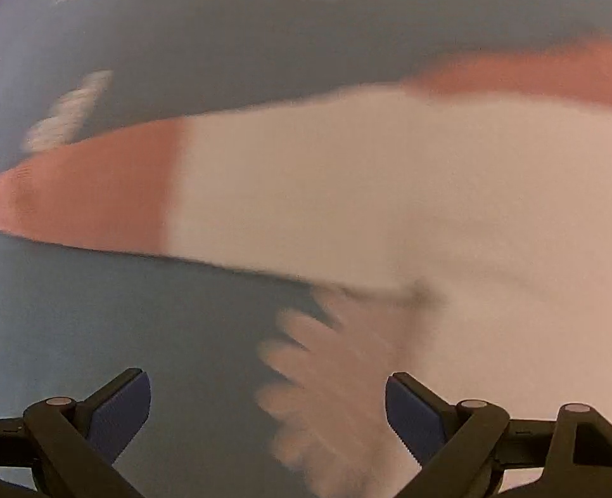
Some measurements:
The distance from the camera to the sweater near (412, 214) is 27.7 centimeters.
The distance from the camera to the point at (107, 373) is 29.3 centimeters.
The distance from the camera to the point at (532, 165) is 26.5 centimeters.
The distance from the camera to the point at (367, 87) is 34.6 centimeters.
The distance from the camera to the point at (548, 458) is 6.7 centimeters.
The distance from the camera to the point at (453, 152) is 28.4 centimeters.
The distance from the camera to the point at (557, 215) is 25.0 centimeters.
